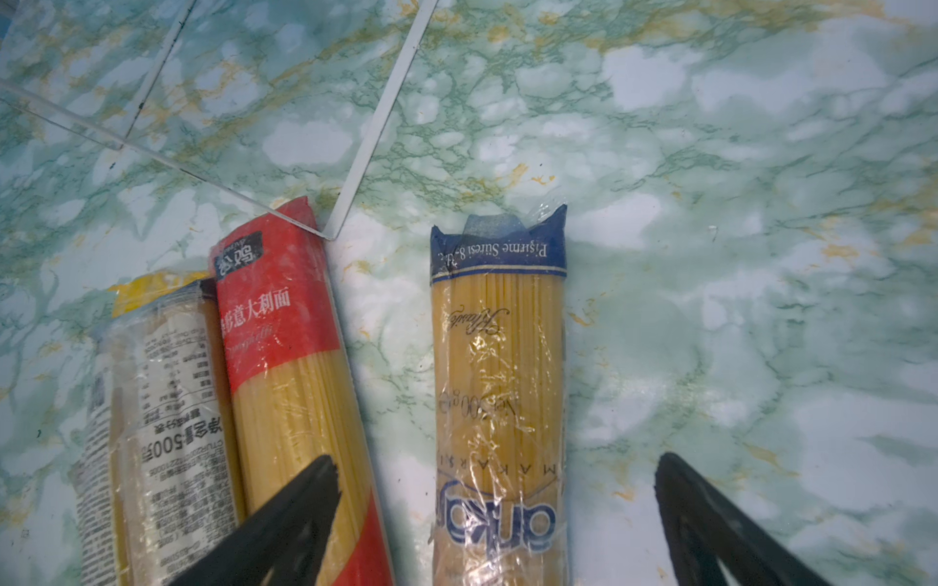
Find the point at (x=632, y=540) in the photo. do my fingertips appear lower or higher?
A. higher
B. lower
A
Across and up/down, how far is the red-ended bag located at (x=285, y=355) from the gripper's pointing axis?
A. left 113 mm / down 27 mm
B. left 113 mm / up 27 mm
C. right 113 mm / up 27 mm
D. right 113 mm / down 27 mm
A
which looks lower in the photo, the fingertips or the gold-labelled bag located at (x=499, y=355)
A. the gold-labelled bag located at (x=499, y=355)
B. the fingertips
B
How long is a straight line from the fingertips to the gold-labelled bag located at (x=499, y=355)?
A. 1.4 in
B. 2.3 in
B
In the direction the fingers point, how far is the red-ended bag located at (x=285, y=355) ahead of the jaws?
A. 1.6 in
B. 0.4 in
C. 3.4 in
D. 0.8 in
C
